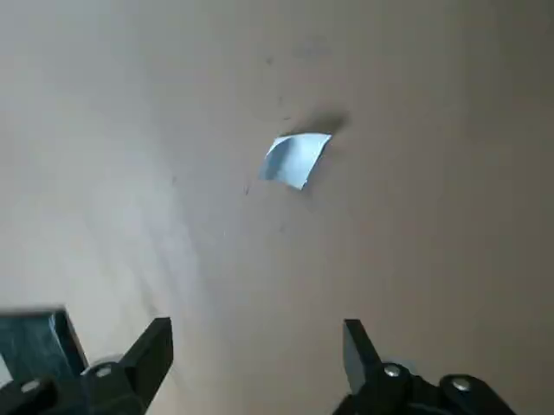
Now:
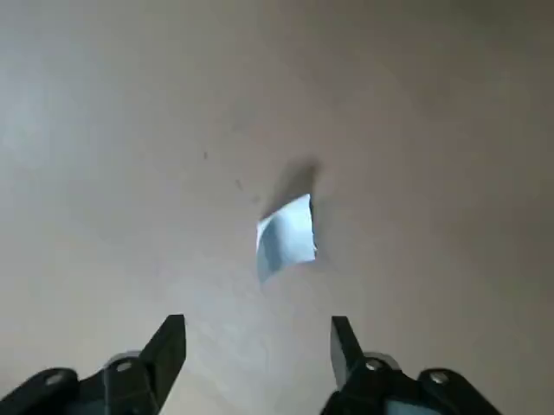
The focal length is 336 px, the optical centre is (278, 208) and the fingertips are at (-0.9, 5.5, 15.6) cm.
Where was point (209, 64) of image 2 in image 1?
out of view
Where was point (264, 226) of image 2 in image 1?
[280, 141]
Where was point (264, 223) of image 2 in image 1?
[282, 138]
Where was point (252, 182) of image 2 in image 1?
[290, 104]
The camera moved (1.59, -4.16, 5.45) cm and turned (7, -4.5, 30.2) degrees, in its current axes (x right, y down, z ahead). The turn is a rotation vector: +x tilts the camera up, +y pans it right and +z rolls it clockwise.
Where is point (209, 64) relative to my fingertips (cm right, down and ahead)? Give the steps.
Match in image 1: out of view, so can't triangulate
Depth ≈ 26.1 cm
Right of the camera = (x − centre x) × depth / focal length = (209 − 278) × 26.1 / 336 = -5.4 cm
Down from the camera = (y − centre y) × depth / focal length = (64 − 208) × 26.1 / 336 = -11.2 cm
Offset = (right, down, depth) − fingertips = (-5.4, -11.2, 26.1) − (-0.9, 5.5, 15.6) = (-4.5, -16.7, 10.5) cm
Would the fingertips close on that exact spot? no
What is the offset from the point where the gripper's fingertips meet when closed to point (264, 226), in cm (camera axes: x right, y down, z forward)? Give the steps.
Match in image 1: (280, 141)
Lens distortion: small
Without the rotation = (280, 141) rotated by (-7, 4.5, -30.2) degrees = (282, 182)
Shift in y = 182 − 226 = -44 px
Pixels from centre = 182 − 208 = -26 px
Depth = (focal length × move down − pixels from centre × move ahead) / shift = (336 × (-4.16) − (-26) × 5.45) / (-44) = (-1397.76 − (-141.7)) / (-44) = -1256.06 / (-44) = 28.5 cm
Right of the camera = (x − centre x) × depth / focal length = (264 − 278) × 28.5 / 336 = -1.2 cm
Down from the camera = (y − centre y) × depth / focal length = (226 − 208) × 28.5 / 336 = 1.5 cm
Offset = (right, down, depth) − fingertips = (-1.2, 1.5, 28.5) − (-0.9, 5.5, 15.6) = (-0.3, -4.0, 12.9) cm
Would the fingertips close on that exact spot? no
